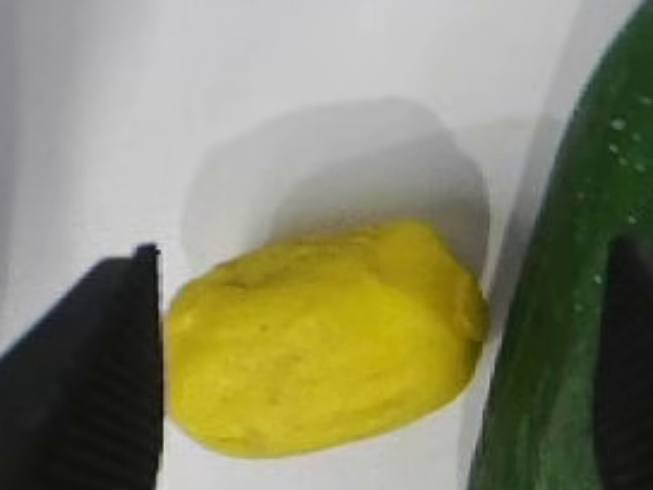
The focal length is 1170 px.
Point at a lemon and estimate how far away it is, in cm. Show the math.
Position in the image: (313, 344)
Edge pixels: (307, 239), (343, 443)
Apparent size = √((343 - 307)² + (443 - 239)²) = 207 px
Physical size ≈ 4.5 cm
Depth = focal length · physical size / apparent size = 1170 · 4.5 / 207 = 25.4 cm
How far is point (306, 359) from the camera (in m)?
0.250
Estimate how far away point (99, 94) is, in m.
0.295
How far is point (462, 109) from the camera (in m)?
0.278
